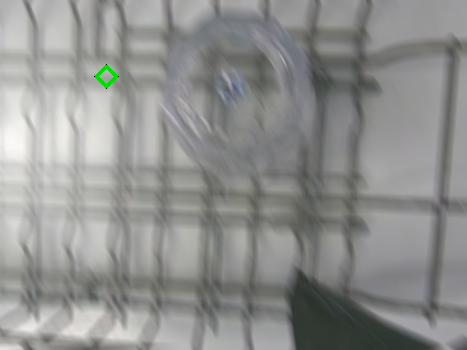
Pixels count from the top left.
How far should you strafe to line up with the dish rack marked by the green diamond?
Left: 0.028 metres
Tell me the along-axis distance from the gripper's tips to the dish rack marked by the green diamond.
0.205 metres
